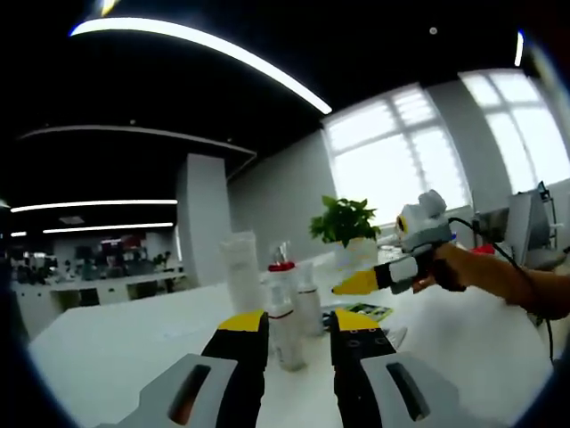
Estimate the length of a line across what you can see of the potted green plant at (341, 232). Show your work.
Real span ≈ 36.2 cm
Edge pixels: (310, 230), (376, 236)
Span in pixels = √((376 - 310)² + (236 - 230)²) = 66 px
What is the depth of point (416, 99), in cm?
168.6
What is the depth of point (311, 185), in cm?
267.7
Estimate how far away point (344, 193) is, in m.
2.430
